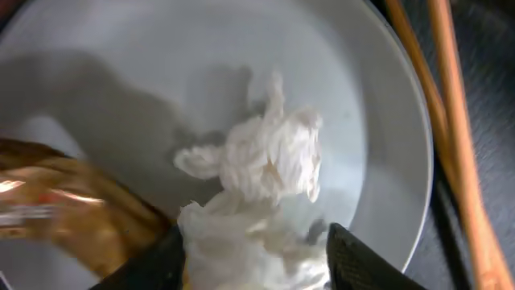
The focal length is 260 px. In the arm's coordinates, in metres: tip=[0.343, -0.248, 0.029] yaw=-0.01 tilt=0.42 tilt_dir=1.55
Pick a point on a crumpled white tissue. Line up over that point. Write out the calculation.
Crumpled white tissue: pixel (265, 172)
Going straight down, the gripper lands at: (255, 228)
Error right in the picture ≈ 0.004 m
Error up in the picture ≈ 0.021 m
Picture right, in the arm's axes = (cos(yaw), sin(yaw)) = (cos(-0.01), sin(-0.01)) = (1.000, -0.010)
Picture up, in the arm's axes = (-sin(yaw), cos(yaw)) = (0.010, 1.000)
Move = error right × picture right + error up × picture up = 0.004 × (1.000, -0.010) + 0.021 × (0.010, 1.000) = (0.004, 0.021) m
New position = tip + move = (0.343, -0.248) + (0.004, 0.021) = (0.347, -0.227) m
Distance to move = √(0.004² + 0.021²) = 0.021 m
Lined up before moving (within 0.02 m)? 0.021 ≥ 0.02, so no
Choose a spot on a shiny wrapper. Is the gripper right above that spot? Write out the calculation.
Shiny wrapper: pixel (65, 210)
Going straight down, the gripper lands at: (255, 228)
Error right in the picture ≈ -0.079 m
Error up in the picture ≈ 0.006 m
Picture right, in the arm's axes = (cos(yaw), sin(yaw)) = (cos(-0.01), sin(-0.01)) = (1.000, -0.010)
Picture up, in the arm's axes = (-sin(yaw), cos(yaw)) = (0.010, 1.000)
Move = error right × picture right + error up × picture up = -0.079 × (1.000, -0.010) + 0.006 × (0.010, 1.000) = (-0.079, 0.007) m
New position = tip + move = (0.343, -0.248) + (-0.079, 0.007) = (0.264, -0.241) m
Distance to move = √((-0.079)² + 0.007²) = 0.079 m
Lined up (within 0.02 m)? 0.079 ≥ 0.02, so no
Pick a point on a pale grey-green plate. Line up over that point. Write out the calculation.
Pale grey-green plate: pixel (362, 97)
Going straight down, the gripper lands at: (255, 228)
Error right in the picture ≈ 0.051 m
Error up in the picture ≈ 0.057 m
Picture right, in the arm's axes = (cos(yaw), sin(yaw)) = (cos(-0.01), sin(-0.01)) = (1.000, -0.010)
Picture up, in the arm's axes = (-sin(yaw), cos(yaw)) = (0.010, 1.000)
Move = error right × picture right + error up × picture up = 0.051 × (1.000, -0.010) + 0.057 × (0.010, 1.000) = (0.052, 0.056) m
New position = tip + move = (0.343, -0.248) + (0.052, 0.056) = (0.395, -0.192) m
Distance to move = √(0.052² + 0.056²) = 0.076 m
Lined up before moving (within 0.02 m)? 0.076 ≥ 0.02, so no
